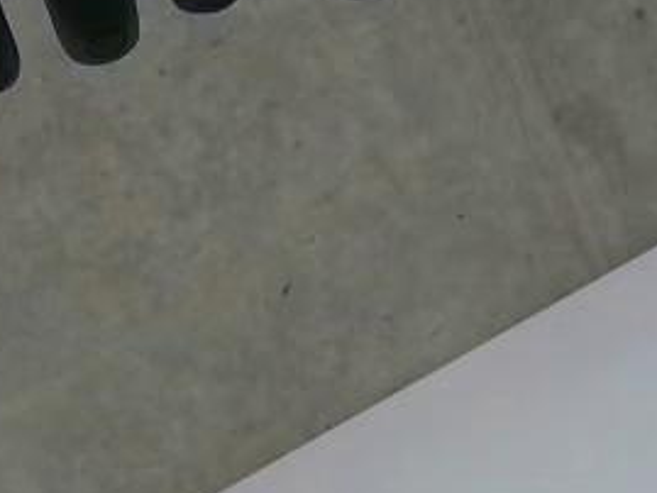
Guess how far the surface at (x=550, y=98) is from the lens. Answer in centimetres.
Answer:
Approximately 67.4 centimetres
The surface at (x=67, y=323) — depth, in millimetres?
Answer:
Approximately 637 millimetres
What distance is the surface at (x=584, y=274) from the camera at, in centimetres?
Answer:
Approximately 68.4 centimetres
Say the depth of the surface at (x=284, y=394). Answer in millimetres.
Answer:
Approximately 660 millimetres
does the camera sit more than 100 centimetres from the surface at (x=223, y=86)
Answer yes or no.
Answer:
No
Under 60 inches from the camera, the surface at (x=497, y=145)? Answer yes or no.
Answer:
Yes
